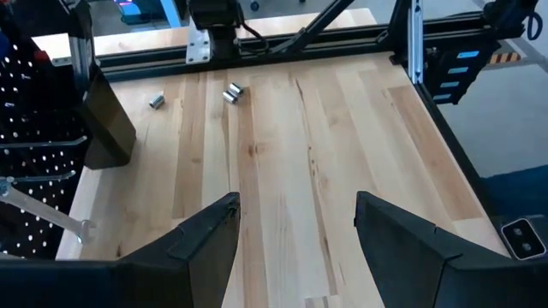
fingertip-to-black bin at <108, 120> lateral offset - left: 0.241m
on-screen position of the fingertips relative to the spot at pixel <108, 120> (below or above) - below
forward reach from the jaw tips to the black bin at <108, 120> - 0.275m
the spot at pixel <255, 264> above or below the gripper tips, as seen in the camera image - below
